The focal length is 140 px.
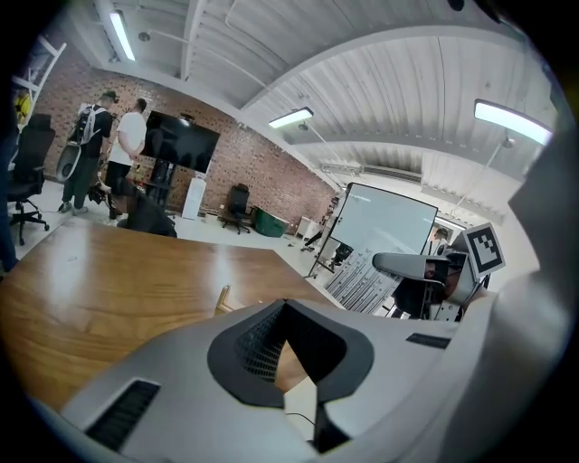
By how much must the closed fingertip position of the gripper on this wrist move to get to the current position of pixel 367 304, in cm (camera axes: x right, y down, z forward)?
(10.6, 5.5, 5.4)

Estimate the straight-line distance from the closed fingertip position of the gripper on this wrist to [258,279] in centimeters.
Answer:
42.4

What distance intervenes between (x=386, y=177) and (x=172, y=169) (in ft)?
15.126

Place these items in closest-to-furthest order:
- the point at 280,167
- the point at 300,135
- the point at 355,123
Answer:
1. the point at 355,123
2. the point at 300,135
3. the point at 280,167

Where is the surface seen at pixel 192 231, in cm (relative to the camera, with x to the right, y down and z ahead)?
(-166.7, 4.0, 209.8)

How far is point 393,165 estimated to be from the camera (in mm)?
2683

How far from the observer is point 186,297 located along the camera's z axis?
10.90 inches

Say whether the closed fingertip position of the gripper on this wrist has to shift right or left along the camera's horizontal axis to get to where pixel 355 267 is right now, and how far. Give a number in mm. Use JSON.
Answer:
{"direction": "right", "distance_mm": 98}

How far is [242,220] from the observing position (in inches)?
142.60

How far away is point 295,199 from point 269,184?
3.876ft

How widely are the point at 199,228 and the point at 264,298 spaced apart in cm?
250.1

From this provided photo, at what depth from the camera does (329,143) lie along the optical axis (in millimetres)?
2796

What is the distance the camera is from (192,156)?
67.96 inches

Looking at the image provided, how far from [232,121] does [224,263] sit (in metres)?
3.446

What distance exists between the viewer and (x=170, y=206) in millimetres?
2385

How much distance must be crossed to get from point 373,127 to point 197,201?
3632mm

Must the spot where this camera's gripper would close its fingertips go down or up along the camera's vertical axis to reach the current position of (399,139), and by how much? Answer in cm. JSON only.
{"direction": "up", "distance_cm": 160.0}

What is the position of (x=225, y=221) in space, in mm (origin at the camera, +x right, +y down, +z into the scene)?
(-1522, -188, 3165)

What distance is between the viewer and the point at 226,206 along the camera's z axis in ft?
10.648

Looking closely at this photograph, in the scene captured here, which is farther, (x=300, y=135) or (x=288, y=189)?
(x=288, y=189)

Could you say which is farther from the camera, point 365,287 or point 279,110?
point 279,110

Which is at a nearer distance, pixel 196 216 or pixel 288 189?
pixel 196 216

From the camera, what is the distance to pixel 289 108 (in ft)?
7.467

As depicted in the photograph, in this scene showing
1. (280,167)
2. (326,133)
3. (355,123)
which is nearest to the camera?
(355,123)

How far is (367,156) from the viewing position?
2929mm

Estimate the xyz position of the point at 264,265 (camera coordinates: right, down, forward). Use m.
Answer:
(-0.109, 0.171, 0.617)

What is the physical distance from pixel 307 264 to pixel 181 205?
308.9 centimetres
